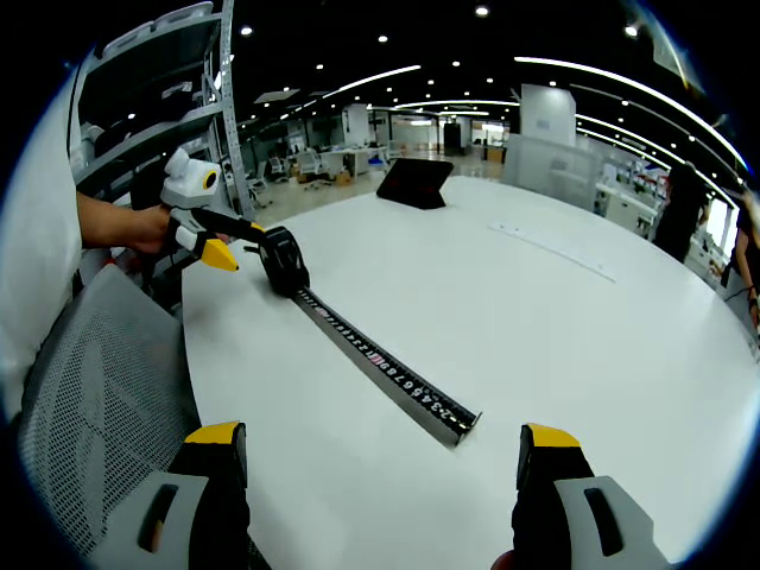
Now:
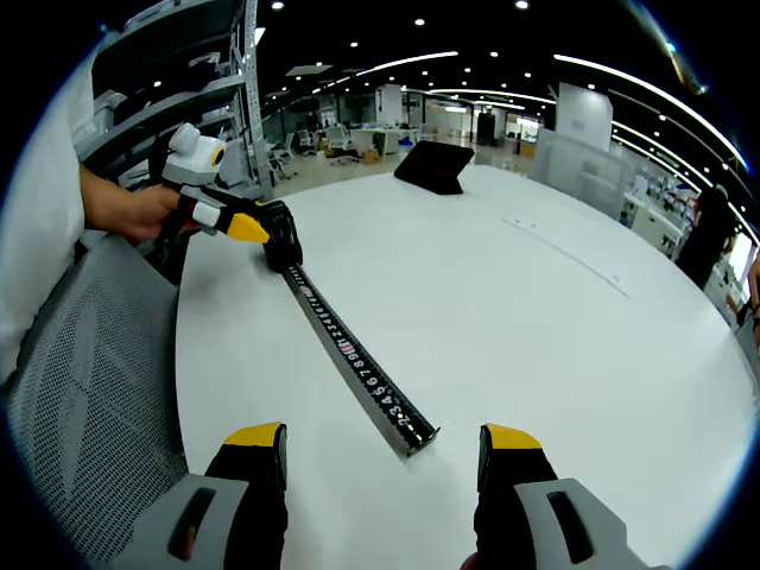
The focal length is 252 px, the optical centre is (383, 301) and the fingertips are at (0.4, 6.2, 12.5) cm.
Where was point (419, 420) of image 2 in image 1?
[459, 411]
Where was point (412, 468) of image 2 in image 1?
[460, 456]
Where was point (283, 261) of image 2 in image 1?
[291, 286]
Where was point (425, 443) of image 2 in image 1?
[469, 430]
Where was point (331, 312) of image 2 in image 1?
[353, 329]
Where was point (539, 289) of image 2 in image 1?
[534, 285]
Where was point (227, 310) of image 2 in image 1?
[238, 335]
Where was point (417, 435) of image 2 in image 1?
[460, 424]
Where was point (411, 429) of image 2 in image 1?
[454, 420]
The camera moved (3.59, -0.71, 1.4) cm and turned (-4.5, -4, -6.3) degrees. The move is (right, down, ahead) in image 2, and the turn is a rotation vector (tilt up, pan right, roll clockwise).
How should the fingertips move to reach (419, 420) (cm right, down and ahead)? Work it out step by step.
Match in image 1: (459, 411)
Lens distortion: too large to triangulate
Estimated depth ~ 16.1 cm
Right of the camera ~ 2.5 cm
Down from the camera ~ 8.3 cm
Offset = (right, down, depth) - fingertips = (2.5, 8.3, 16.1) - (0.4, 6.2, 12.5) = (2.1, 2.1, 3.6) cm
Between the fingers? no
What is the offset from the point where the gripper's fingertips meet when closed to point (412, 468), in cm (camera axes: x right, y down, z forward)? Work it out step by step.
Match in image 1: (460, 456)
Lens distortion: too large to triangulate
Estimated depth ~ 14.7 cm
Right of the camera ~ 2.0 cm
Down from the camera ~ 11.6 cm
Offset = (right, down, depth) - fingertips = (2.0, 11.6, 14.7) - (0.4, 6.2, 12.5) = (1.6, 5.4, 2.2) cm
Between the fingers? no
